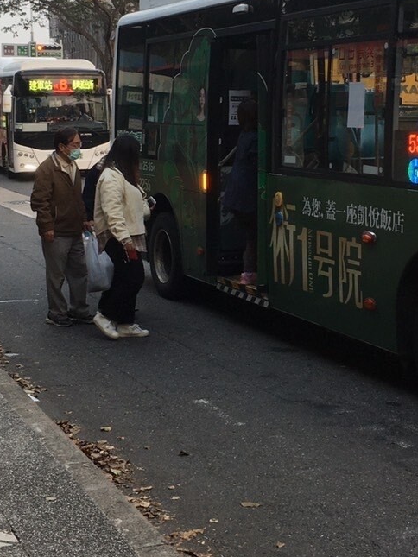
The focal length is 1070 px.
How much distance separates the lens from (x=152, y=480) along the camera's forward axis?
6001 millimetres

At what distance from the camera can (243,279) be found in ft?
32.1

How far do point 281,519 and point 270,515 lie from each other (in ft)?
0.24

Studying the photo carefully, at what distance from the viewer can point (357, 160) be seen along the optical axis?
760 cm

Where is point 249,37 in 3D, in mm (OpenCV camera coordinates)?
(348, -2107, 9229)

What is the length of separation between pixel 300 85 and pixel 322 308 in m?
1.77

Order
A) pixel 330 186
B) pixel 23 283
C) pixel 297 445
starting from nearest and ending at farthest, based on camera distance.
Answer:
pixel 297 445
pixel 330 186
pixel 23 283

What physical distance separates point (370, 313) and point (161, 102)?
4455 millimetres

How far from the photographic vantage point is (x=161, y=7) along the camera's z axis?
38.0ft

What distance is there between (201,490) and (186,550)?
77cm

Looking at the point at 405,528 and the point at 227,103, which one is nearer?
the point at 405,528

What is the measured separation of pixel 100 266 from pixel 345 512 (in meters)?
4.67

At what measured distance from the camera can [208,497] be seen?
573cm

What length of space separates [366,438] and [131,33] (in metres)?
6.87

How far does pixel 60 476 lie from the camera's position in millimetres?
5597

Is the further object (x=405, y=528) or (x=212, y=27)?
(x=212, y=27)

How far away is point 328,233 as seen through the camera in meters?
8.06

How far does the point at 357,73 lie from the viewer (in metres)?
7.53

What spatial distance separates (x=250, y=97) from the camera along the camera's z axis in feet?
32.7

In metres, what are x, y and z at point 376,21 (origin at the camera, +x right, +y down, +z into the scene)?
(1.16, -1.79, 7.27)

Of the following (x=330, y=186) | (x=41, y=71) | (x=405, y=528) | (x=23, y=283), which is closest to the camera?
(x=405, y=528)

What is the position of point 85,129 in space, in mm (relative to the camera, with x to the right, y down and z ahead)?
(-3143, -3823, 27369)

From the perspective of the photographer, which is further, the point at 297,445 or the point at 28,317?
the point at 28,317
